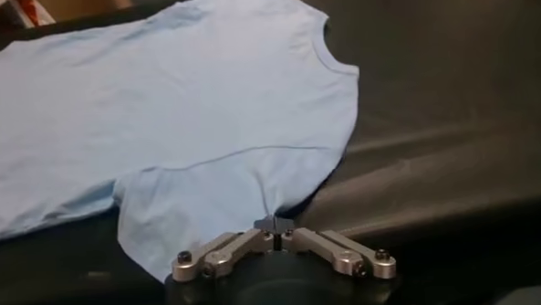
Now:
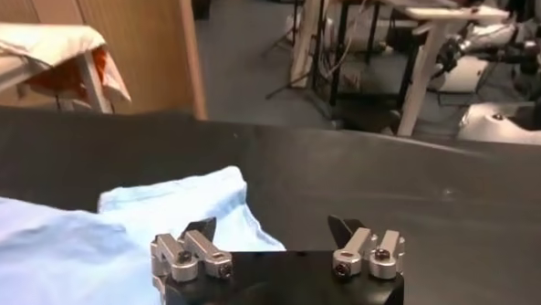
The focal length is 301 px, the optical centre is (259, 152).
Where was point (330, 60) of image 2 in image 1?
out of view
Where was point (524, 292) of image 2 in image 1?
[364, 16]
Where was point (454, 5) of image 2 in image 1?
out of view
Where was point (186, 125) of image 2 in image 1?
[142, 7]
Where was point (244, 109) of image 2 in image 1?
hidden
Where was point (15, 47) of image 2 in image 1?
out of view
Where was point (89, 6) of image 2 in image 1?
out of view
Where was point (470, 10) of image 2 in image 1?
out of view
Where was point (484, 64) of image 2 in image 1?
out of view
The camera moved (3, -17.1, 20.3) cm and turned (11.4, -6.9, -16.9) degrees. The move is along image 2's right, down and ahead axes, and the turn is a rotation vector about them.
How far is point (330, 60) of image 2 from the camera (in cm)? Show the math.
Same point in image 1: out of view, so can't triangulate
Estimated depth ≈ 216.6 cm
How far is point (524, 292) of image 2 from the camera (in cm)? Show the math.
Same point in image 1: (364, 16)
Lens distortion: small
Without the rotation = (364, 16) rotated by (-11.4, 6.9, 16.9) degrees = (426, 117)
Parallax in y = 117 − 292 = -175 px
Pixels from centre = 117 − 152 = -35 px
Depth = (focal length × move down − pixels from centre × move ahead) / parallax = (301 × (-17.1) − (-35) × 20.3) / (-175) = (-5147.1 − (-710.5)) / (-175) = -4436.6 / (-175) = 25.4 cm
